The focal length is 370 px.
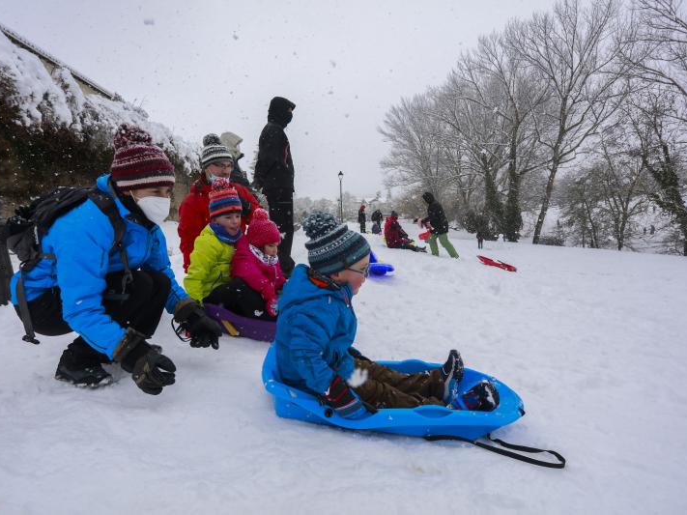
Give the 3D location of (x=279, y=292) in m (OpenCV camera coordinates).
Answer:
(-0.55, 0.30, 3.14)

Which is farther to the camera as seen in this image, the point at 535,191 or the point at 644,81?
the point at 535,191

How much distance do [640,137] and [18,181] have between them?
19.3 m

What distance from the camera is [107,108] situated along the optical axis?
6761 millimetres

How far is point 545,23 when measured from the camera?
16.2 metres

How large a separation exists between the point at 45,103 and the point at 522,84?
18.7 meters

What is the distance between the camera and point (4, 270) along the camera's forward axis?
9.48 feet

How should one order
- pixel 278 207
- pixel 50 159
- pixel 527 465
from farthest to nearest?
pixel 50 159 → pixel 278 207 → pixel 527 465

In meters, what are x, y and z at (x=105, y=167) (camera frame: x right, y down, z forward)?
(-4.04, -1.52, 6.12)

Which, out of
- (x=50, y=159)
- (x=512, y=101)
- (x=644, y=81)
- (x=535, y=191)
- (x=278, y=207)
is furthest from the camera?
(x=535, y=191)

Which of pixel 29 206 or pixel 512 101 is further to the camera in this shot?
pixel 512 101

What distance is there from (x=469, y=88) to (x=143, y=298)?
21.8 meters

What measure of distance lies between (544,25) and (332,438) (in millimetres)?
20025

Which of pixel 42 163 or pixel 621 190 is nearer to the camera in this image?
pixel 42 163

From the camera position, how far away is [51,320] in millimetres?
1834

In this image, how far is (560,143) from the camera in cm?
1656

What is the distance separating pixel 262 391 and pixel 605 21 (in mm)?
20072

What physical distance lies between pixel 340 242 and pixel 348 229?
117 millimetres

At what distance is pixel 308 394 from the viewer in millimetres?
1784

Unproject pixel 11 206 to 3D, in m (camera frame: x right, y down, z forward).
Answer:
(-4.31, -0.66, 4.62)

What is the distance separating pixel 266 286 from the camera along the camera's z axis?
287 centimetres

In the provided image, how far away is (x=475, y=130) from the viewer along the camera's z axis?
774 inches

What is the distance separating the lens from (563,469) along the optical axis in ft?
5.32
